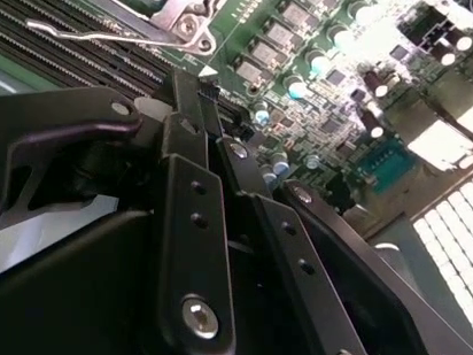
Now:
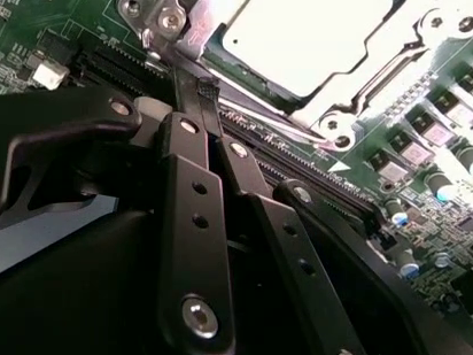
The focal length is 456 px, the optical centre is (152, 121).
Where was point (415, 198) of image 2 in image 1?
[278, 100]
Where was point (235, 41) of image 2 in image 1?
out of view
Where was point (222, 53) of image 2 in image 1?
out of view
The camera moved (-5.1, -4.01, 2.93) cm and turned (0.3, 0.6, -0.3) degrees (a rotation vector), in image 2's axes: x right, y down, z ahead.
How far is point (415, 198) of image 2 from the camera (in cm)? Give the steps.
In image 1: (278, 100)
Lens distortion: small
Corrected for the turn = (278, 100) rotated by (-0.3, -0.6, 0.3) degrees = (273, 103)
Parallax in x = 273 − 415 = -142 px
Pixels from centre = 273 − 152 = 121 px
Depth = (focal length × move right − pixels from centre × move ahead) ÷ parallax = (456 × (-5.1) − 121 × 2.93) ÷ (-142) = (-2325.6 − 354.53) ÷ (-142) = -2680.13 ÷ (-142) = 18.9 cm
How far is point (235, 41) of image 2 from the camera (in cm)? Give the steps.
In image 1: out of view, so can't triangulate
Depth by eye ≈ 14.7 cm
